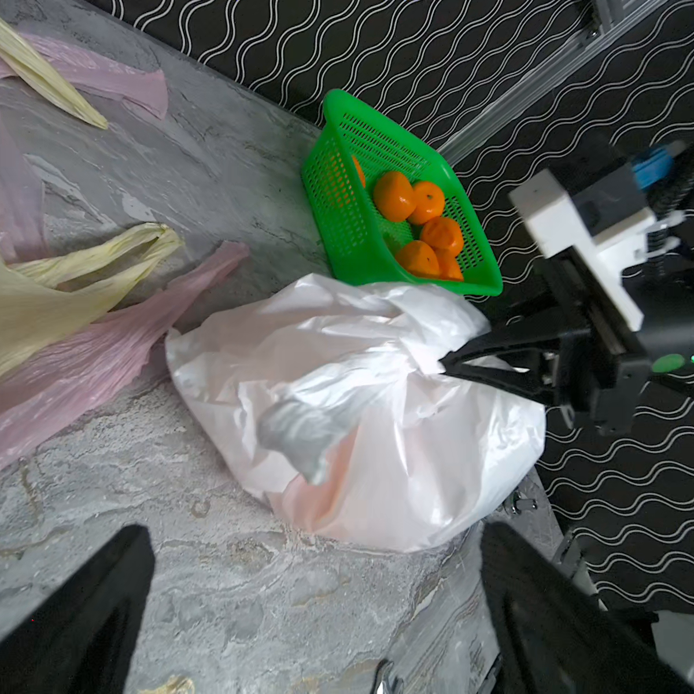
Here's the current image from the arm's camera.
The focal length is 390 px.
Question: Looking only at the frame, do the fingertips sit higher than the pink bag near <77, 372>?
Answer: No.

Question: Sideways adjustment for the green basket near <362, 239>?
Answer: Seen from the wrist camera, the green basket is offset from the fingertips by 1.8 in to the right.

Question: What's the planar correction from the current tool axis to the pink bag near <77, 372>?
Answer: Aligning the claw with the pink bag near <77, 372> in the end effector's frame takes 5.9 in to the left and 1.6 in down.

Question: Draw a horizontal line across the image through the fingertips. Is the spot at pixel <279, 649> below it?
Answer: Yes.

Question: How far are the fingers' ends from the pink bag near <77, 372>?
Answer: The pink bag near <77, 372> is located 8.2 in from the end effector's fingertips.

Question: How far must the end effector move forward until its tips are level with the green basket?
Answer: The forward offset of the green basket from the gripper's fingertips along the tool axis is 14.9 in.

